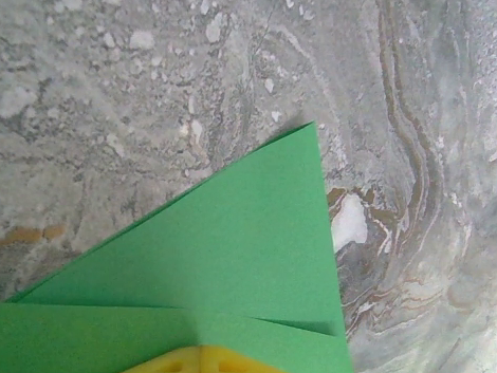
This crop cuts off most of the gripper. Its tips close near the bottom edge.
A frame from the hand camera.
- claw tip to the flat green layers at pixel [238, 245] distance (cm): 3.0
